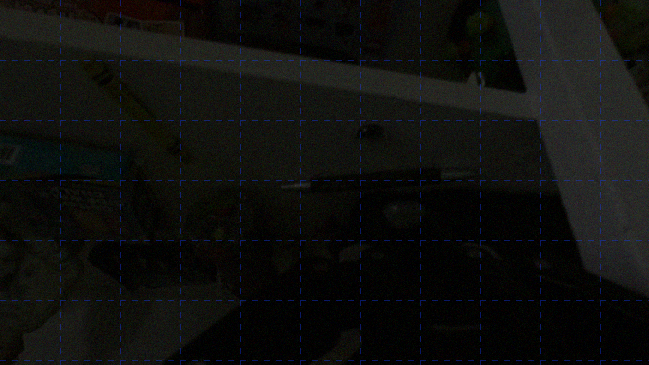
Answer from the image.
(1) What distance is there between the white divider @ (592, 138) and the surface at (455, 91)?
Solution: 2.9 in
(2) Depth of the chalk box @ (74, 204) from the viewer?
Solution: 10.6 in
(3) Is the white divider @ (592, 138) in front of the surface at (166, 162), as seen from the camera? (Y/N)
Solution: Y
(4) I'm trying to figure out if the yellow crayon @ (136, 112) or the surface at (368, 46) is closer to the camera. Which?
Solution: the yellow crayon @ (136, 112)
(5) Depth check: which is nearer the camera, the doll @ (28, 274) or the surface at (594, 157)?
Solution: the surface at (594, 157)
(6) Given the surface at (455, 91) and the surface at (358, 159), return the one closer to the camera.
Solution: the surface at (455, 91)
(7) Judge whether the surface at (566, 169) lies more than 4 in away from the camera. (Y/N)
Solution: Y
